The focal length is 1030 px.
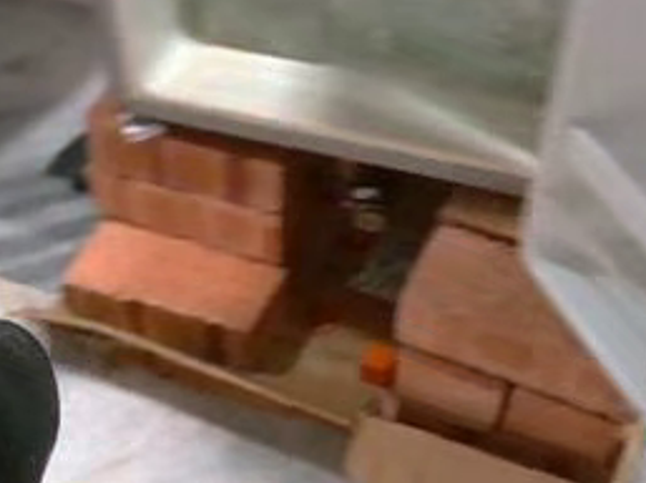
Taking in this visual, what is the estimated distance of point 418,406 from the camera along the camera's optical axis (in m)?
0.882

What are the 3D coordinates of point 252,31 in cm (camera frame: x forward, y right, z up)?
(93.3, -6.4, 18.9)

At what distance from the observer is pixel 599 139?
608mm

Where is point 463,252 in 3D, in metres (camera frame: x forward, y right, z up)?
(0.853, 0.117, -0.011)

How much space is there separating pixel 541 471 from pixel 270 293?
0.989ft

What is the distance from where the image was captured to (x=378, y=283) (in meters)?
1.060

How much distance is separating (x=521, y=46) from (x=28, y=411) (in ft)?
2.708

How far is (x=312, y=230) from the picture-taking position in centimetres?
102.3

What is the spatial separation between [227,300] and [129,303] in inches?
3.77

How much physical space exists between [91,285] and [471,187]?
376 millimetres

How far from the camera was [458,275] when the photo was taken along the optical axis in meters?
0.841

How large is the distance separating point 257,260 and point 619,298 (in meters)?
0.436

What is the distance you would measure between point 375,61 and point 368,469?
359 mm

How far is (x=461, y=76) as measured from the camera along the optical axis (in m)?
0.905

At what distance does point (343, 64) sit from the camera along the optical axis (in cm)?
92.7

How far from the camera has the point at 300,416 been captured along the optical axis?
36.41 inches

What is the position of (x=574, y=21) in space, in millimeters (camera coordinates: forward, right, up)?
(579, 140, 122)

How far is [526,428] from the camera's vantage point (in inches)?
33.27
